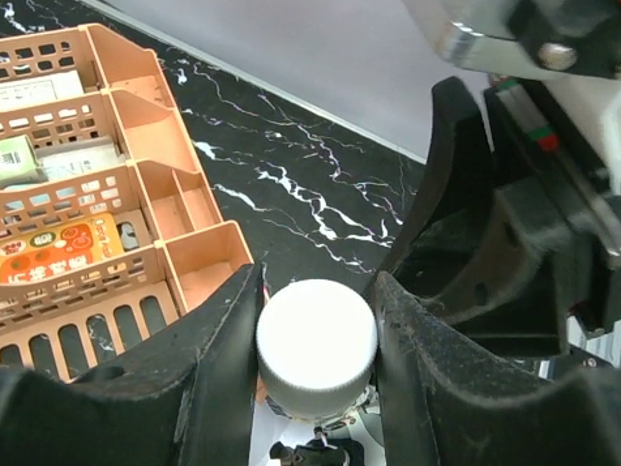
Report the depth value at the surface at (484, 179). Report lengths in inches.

7.2 in

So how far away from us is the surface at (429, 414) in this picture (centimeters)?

6.8 cm

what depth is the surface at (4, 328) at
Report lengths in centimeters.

43.1 cm

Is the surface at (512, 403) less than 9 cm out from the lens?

Yes

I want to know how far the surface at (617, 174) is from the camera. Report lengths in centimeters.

13.3 cm

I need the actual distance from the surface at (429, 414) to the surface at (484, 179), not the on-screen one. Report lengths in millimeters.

132 mm

